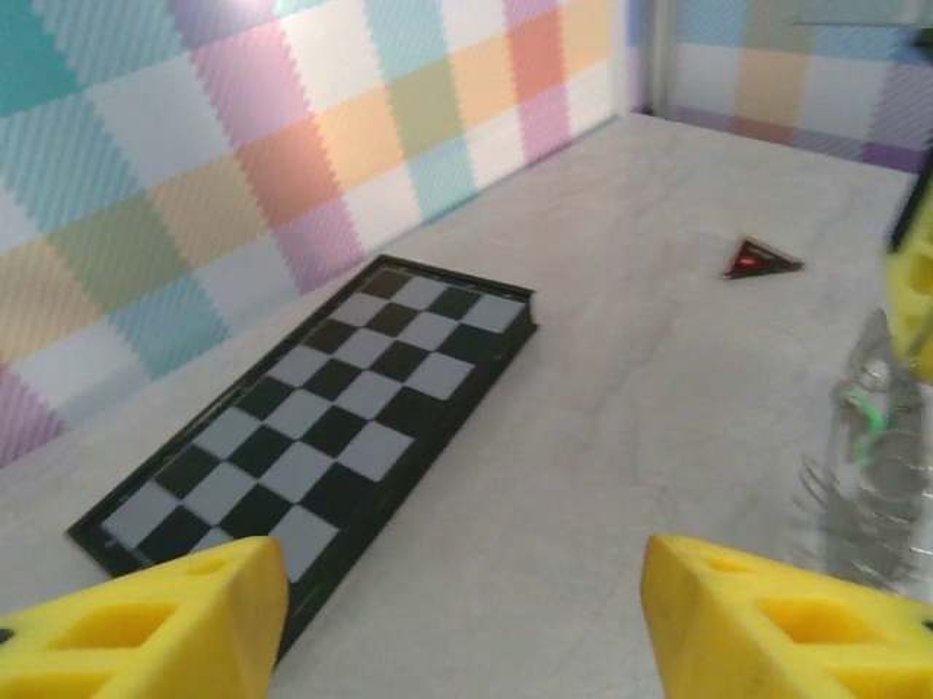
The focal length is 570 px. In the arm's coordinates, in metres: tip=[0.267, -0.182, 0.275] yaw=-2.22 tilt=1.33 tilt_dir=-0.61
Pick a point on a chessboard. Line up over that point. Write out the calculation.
Chessboard: at (318, 443)
Where the gripper would land: below the picture
Error right in the picture ≈ -0.141 m
Error up in the picture ≈ 0.227 m
Picture right, in the arm's axes = (cos(yaw), sin(yaw)) = (cos(-2.22), sin(-2.22)) = (-0.605, -0.797)
Picture up, in the arm's axes = (-sin(yaw), cos(yaw)) = (0.797, -0.605)
Move = error right · picture right + error up · picture up = -0.141 · (-0.605, -0.797) + 0.227 · (0.797, -0.605) = (0.266, -0.025) m
Target = tip + move = (0.267, -0.182) + (0.266, -0.025) = (0.533, -0.207) m
Length of the move = √(0.266² + (-0.025)²) = 0.267 m
Lined up before moving (within 0.02 m)? 0.267 ≥ 0.02, so no
